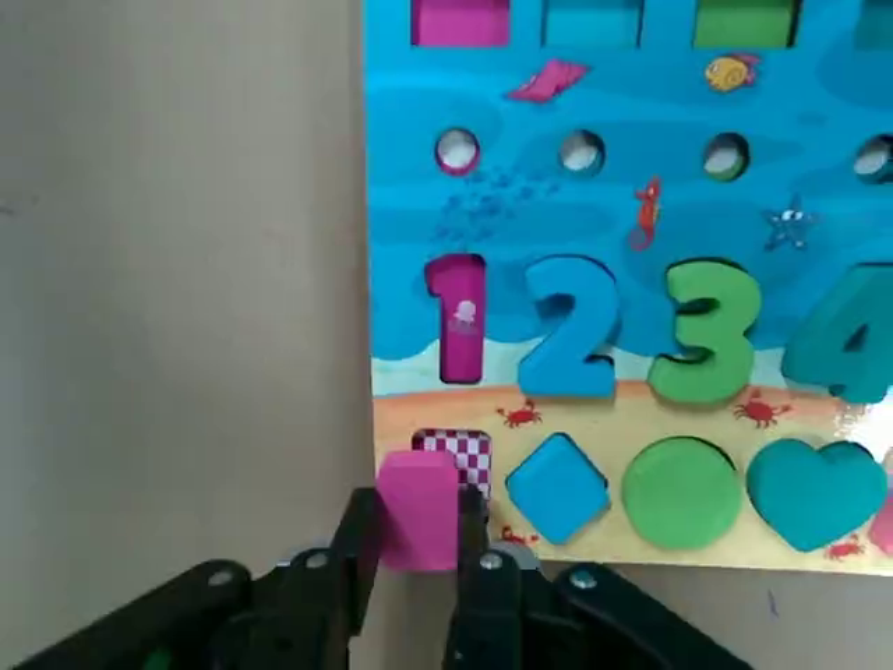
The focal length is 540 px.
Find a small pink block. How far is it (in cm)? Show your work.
Pixel: (416, 482)
Endpoints: (417, 451), (417, 571)
Size in pixels = 571 - 451 = 120 px
Actual size ≈ 3.4 cm
Depth = focal length · actual size / size in pixels = 540 · 3.4 / 120 = 15.3 cm
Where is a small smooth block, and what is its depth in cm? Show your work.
Pixel: (814, 494)
Endpoints: (769, 525), (858, 445)
Size in pixels = √((858 - 769)² + (525 - 445)²) = 120 px
Actual size ≈ 3.4 cm
Depth = focal length · actual size / size in pixels = 540 · 3.4 / 120 = 15.3 cm
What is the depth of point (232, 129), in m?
0.150
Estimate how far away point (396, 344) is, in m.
0.157
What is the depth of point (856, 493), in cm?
15.5
